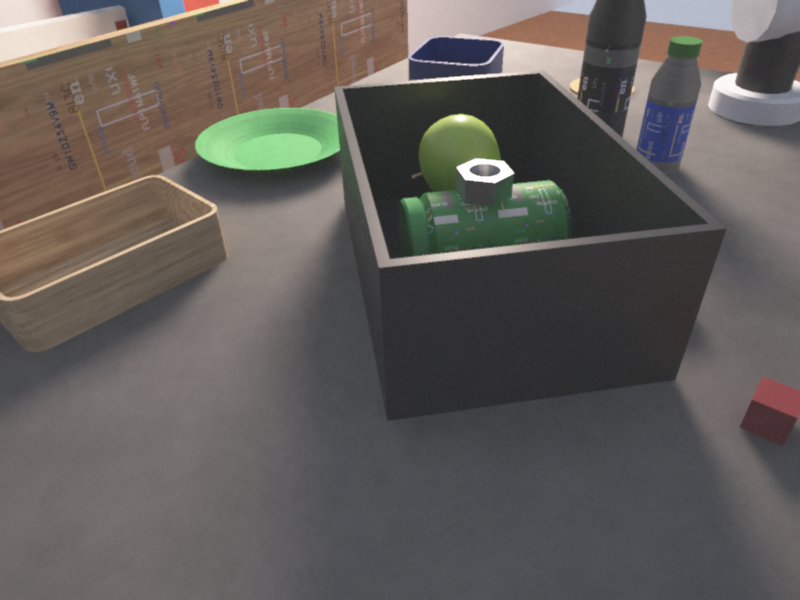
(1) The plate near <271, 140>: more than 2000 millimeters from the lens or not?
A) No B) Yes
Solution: A
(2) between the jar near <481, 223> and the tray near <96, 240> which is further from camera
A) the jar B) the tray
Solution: B
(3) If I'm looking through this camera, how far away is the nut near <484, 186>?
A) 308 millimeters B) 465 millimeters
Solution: B
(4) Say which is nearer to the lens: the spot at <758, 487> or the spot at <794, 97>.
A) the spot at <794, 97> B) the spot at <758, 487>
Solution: B
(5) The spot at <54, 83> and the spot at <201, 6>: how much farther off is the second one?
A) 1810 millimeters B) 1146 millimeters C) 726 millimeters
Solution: A
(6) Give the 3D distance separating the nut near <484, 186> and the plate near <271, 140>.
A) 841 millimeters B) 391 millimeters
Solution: B
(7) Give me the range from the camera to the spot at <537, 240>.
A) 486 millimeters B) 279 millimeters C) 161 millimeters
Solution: A
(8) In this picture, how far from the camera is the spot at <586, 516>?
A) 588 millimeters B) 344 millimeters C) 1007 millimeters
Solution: B
